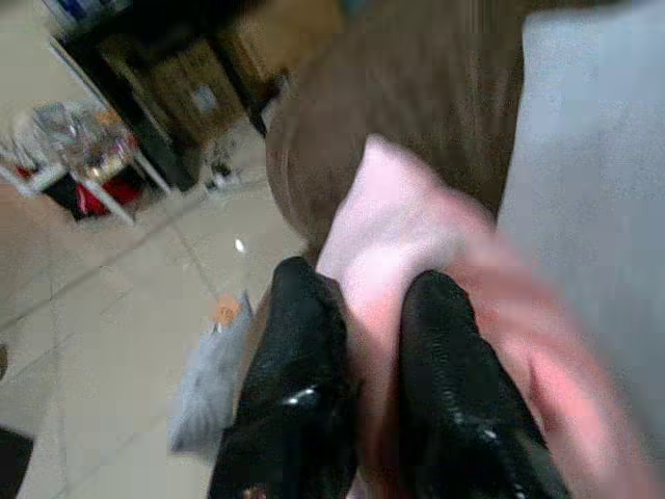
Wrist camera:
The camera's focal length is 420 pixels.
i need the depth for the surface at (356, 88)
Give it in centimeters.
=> 54.6 cm
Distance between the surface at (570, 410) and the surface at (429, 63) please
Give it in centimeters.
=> 50.7 cm
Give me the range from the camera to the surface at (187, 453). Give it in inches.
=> 24.5 in
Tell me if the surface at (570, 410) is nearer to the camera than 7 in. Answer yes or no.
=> Yes
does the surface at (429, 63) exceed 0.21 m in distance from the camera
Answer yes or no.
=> Yes
